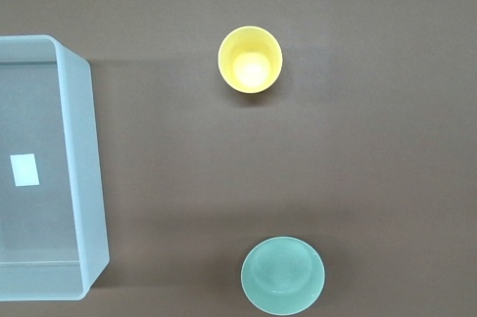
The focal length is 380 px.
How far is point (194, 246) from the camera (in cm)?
58.2
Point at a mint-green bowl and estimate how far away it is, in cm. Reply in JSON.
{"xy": [282, 275], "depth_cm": 59.3}
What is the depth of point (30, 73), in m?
0.528
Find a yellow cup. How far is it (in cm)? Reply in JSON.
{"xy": [250, 52], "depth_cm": 52.2}
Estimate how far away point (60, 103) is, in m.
0.537
